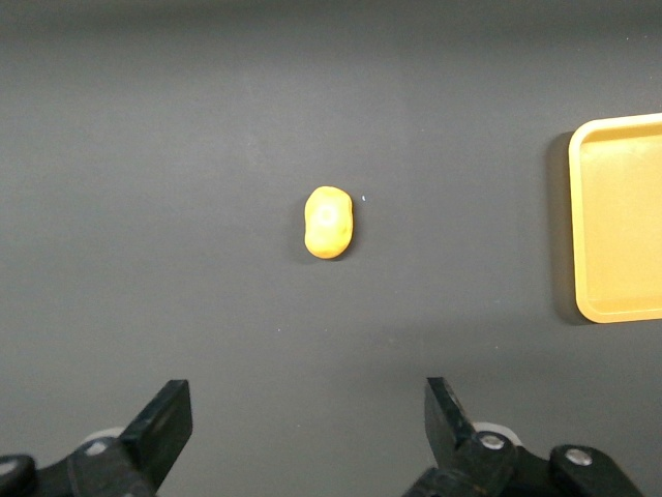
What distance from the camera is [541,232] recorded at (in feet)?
1.782

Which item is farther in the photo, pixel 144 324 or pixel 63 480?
pixel 144 324

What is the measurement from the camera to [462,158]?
0.540 metres

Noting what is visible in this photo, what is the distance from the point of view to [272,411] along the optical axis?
579mm

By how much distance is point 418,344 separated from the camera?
56.2cm

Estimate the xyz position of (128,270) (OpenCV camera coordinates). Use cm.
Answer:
(-29.5, 2.5, 57.2)

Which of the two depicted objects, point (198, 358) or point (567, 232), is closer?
point (567, 232)

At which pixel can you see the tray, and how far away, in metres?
[617,216], 0.535 metres

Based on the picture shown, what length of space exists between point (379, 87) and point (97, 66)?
391 millimetres

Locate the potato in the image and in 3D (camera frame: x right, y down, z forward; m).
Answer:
(329, 221), at (-0.006, -0.040, 0.501)

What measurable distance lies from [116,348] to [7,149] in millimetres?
322

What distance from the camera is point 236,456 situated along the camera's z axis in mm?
587

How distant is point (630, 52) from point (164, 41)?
24.47 inches

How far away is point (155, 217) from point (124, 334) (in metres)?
0.177

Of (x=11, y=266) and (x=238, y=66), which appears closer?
(x=238, y=66)

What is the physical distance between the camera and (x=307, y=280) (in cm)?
56.3

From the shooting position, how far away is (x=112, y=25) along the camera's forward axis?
54.7 centimetres

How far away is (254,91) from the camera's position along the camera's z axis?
1.790 feet

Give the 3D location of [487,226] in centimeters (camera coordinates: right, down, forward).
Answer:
(20.9, -3.6, 54.6)
